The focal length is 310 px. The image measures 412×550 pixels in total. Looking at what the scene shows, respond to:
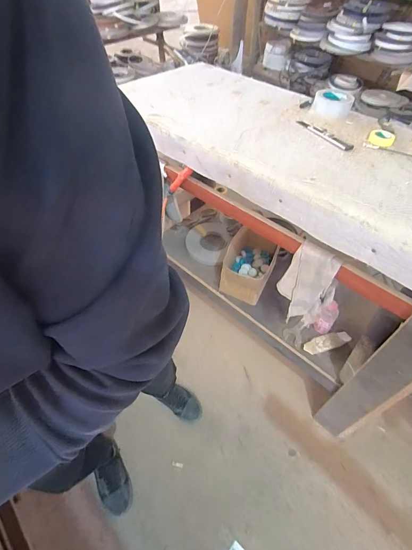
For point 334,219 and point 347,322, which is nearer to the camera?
point 334,219

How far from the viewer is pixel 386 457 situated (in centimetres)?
117.2

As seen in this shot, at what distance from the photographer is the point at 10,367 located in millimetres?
202

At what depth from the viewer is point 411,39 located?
198.9 centimetres

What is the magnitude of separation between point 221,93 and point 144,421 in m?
1.244

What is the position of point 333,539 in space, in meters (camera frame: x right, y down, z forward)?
(0.414, 0.847, 1.062)

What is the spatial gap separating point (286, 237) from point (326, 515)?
97.0 centimetres

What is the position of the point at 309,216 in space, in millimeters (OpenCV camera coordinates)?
(235, -134, 679)

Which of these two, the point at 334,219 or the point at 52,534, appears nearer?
the point at 334,219

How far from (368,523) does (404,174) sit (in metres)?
1.125

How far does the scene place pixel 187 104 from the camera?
3.040 feet

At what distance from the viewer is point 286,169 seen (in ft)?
2.407

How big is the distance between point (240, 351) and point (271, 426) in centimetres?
31.1

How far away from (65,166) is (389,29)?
2.912 m

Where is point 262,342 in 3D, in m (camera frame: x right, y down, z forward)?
(0.255, 0.295, 1.400)

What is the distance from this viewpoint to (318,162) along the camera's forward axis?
74.8cm

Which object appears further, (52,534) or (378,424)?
(378,424)

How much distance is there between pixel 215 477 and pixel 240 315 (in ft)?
1.907

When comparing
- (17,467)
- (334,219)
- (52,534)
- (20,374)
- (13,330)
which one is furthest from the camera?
(52,534)

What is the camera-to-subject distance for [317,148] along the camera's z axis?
789 millimetres

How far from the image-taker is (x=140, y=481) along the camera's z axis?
1.159 meters

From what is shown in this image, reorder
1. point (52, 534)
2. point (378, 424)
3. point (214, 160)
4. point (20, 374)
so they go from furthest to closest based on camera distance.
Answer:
point (378, 424)
point (52, 534)
point (214, 160)
point (20, 374)

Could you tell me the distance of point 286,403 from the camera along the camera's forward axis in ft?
4.257
